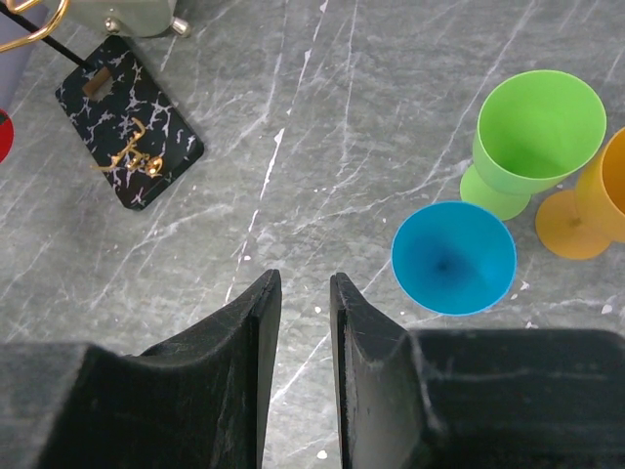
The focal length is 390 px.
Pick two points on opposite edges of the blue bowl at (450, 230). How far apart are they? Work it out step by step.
Actual span: about 8.2 cm
Edges: (454, 201), (454, 315)
Span in pixels = 315 - 201 = 114 px
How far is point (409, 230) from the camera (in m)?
0.297
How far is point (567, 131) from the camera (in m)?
0.288
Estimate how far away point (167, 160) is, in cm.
52.2
